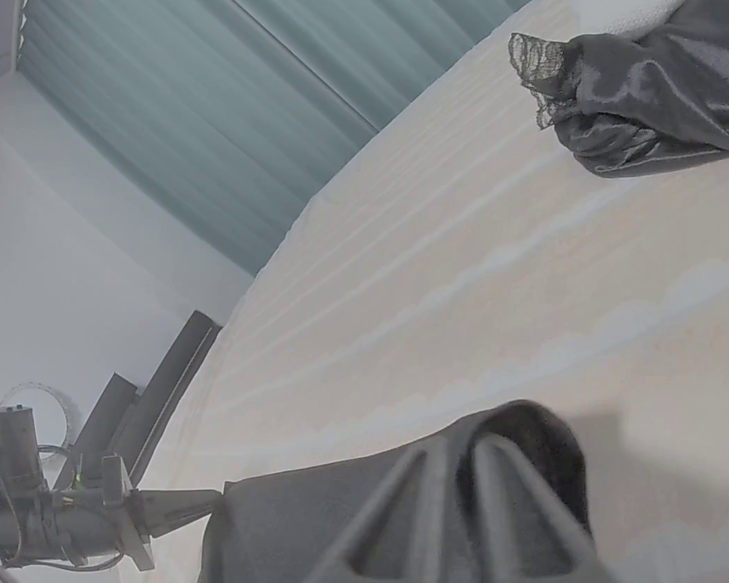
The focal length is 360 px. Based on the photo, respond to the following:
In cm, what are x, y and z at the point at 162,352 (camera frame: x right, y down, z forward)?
(-145.9, 45.1, 254.2)

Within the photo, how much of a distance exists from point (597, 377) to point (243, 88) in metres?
1.942

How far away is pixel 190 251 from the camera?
2.550 m

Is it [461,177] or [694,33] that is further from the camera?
[461,177]

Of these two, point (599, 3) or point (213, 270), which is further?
point (213, 270)

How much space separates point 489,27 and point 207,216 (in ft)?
6.824

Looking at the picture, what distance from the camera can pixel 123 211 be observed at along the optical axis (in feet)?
7.642

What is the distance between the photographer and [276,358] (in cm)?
46.7

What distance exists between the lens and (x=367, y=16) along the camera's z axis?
3.949 feet

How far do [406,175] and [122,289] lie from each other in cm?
273.5

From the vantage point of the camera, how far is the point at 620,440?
0.293ft

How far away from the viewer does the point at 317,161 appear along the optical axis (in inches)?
71.70

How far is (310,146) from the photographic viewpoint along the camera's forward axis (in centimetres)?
176.2

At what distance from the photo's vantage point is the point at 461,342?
0.606 ft

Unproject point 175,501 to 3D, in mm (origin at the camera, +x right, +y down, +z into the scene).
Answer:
(-166, 176, 281)

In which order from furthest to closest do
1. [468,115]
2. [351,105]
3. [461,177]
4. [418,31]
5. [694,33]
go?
[351,105] > [418,31] > [468,115] > [461,177] > [694,33]

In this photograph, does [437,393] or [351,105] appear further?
[351,105]

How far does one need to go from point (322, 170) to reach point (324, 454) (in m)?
1.790

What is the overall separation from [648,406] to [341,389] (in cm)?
21.3

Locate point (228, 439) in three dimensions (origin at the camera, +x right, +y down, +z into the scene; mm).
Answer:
(-174, 184, 445)

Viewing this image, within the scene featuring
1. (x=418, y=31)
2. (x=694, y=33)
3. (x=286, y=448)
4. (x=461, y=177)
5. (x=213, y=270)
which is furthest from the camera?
(x=213, y=270)

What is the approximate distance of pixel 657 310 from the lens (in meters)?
0.099

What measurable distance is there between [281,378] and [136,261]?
240.8 cm
